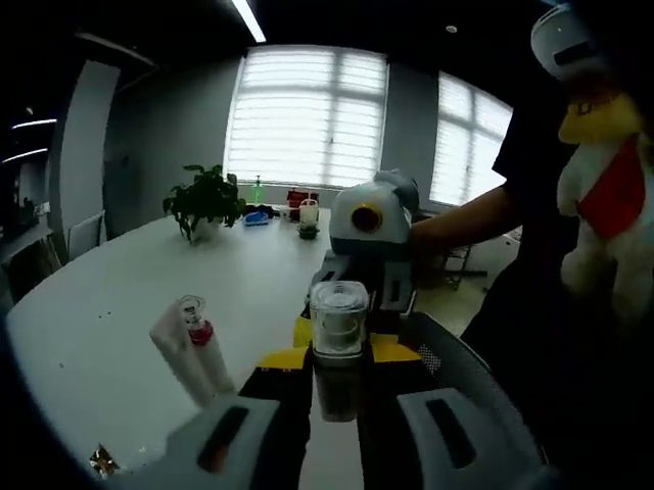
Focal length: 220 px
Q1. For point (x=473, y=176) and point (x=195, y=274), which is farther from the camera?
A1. point (x=473, y=176)

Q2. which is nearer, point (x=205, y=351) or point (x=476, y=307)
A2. point (x=205, y=351)

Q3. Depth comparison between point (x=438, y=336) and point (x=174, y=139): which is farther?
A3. point (x=174, y=139)

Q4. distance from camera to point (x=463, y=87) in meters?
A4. approx. 1.95m

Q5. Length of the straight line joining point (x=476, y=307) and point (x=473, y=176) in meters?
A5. approx. 1.73m

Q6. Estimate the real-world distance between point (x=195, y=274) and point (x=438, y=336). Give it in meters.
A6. approx. 0.67m

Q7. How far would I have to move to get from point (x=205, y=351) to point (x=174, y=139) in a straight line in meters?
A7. approx. 2.89m

